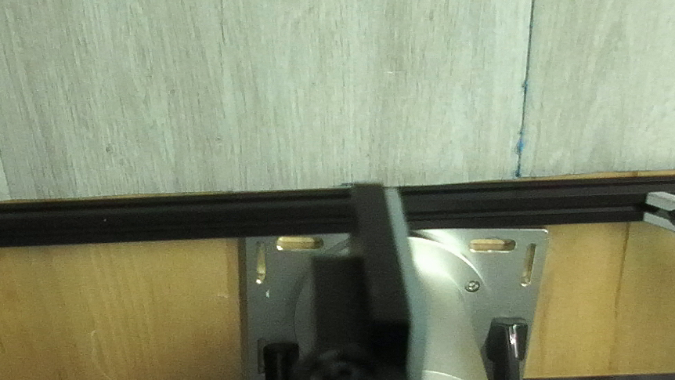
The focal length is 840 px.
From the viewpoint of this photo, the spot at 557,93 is 19.1 inches away.
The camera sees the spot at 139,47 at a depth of 18.3 inches.
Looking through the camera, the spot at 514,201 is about 20.0 inches away.
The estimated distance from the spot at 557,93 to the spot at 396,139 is 3.7 inches.
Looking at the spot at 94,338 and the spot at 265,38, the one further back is the spot at 94,338.
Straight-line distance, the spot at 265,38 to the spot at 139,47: 2.7 inches.
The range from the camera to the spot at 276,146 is 19.5 inches.
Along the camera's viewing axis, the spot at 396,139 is 19.5 inches out.
